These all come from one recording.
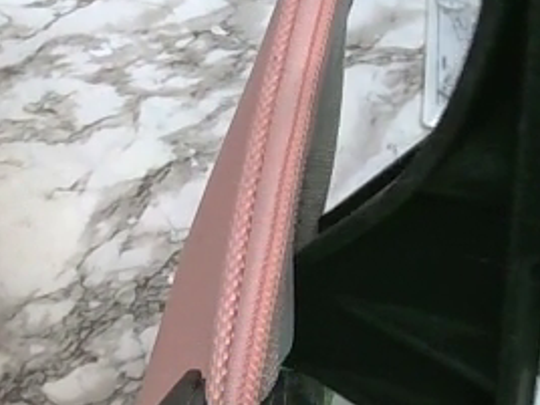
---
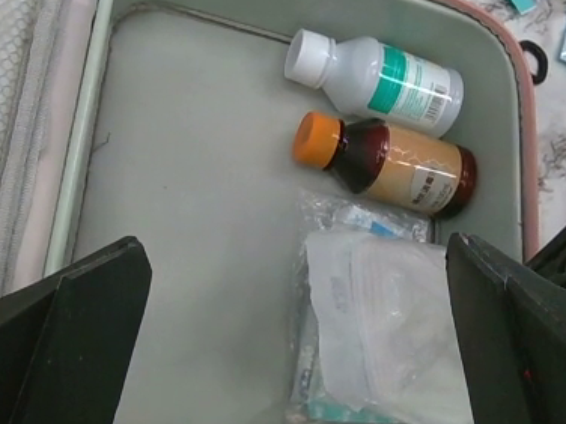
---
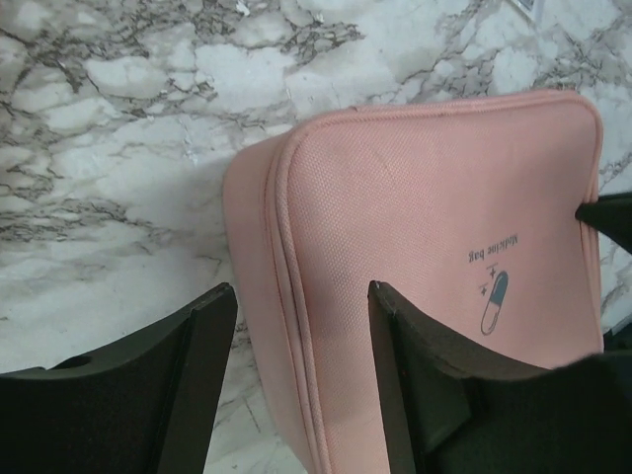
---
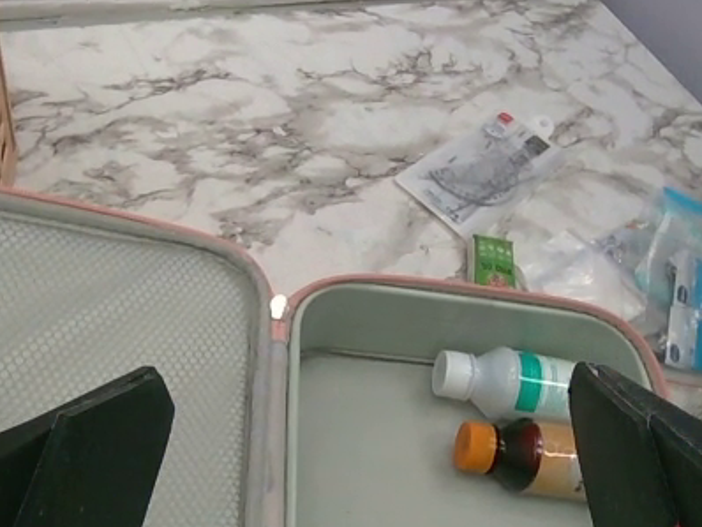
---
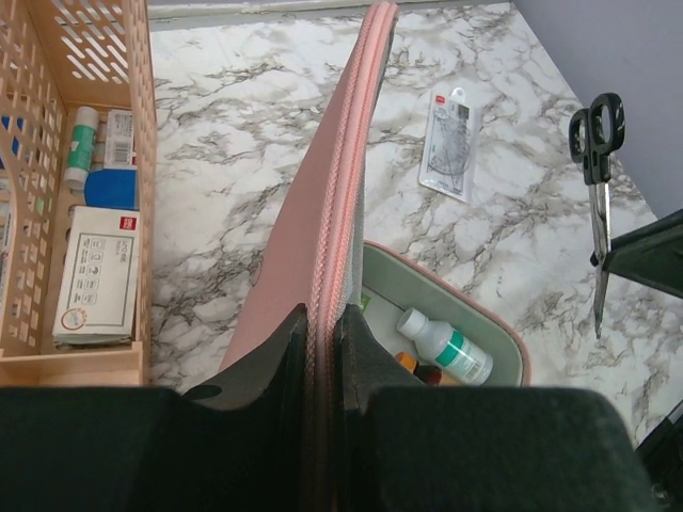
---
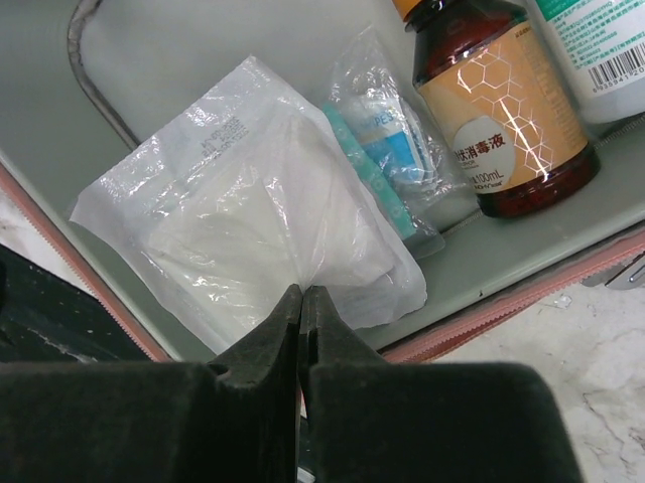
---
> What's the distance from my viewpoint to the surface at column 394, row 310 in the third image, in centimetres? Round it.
It's about 11cm away.
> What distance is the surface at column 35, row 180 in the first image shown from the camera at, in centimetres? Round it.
I'd estimate 49cm.
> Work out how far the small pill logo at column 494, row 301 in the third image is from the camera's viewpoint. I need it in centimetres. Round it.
23cm.
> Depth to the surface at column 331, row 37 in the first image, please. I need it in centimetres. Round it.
It's about 16cm away.
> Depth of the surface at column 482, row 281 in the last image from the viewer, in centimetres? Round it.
13cm or so.
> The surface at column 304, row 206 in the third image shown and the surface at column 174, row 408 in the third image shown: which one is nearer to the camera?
Closer: the surface at column 174, row 408 in the third image shown
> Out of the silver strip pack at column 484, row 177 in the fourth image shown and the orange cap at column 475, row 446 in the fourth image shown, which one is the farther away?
The farther one is the silver strip pack.
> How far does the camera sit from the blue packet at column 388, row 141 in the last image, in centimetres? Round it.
Depth: 17cm.
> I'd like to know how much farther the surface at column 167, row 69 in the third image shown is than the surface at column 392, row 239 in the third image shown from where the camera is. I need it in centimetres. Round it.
The surface at column 167, row 69 in the third image shown sits 4cm further back.
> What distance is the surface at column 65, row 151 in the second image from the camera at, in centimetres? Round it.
22cm or so.
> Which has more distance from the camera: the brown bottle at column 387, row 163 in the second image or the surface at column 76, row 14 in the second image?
Probably the brown bottle at column 387, row 163 in the second image.
